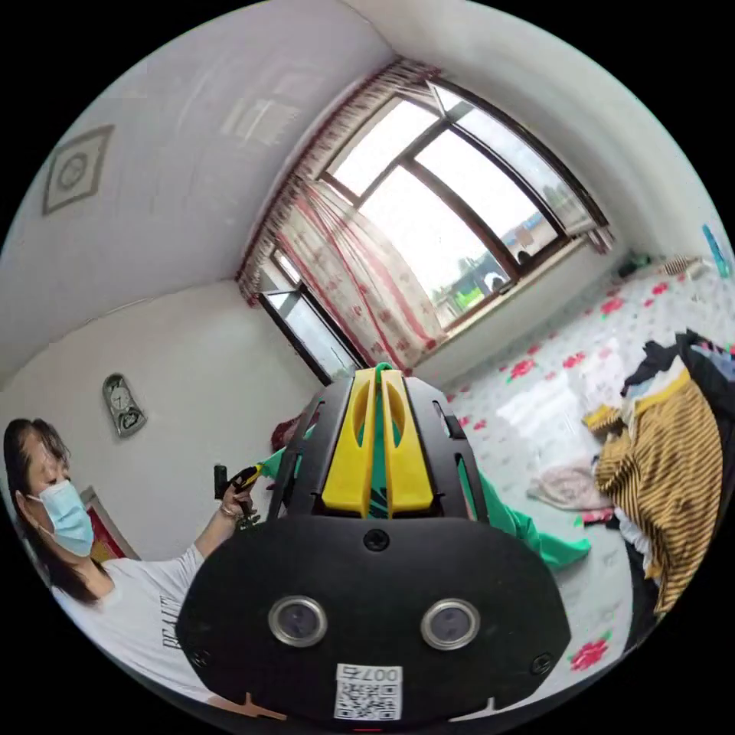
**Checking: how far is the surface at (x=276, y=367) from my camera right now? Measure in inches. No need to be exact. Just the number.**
86

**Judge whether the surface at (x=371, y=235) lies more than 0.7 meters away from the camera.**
yes

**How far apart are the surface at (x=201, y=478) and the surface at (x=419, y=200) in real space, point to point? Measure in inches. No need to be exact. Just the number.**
113

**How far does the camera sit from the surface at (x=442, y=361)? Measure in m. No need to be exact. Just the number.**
1.82

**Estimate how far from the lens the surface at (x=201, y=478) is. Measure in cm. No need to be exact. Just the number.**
125

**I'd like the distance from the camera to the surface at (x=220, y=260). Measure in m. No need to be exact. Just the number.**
1.90

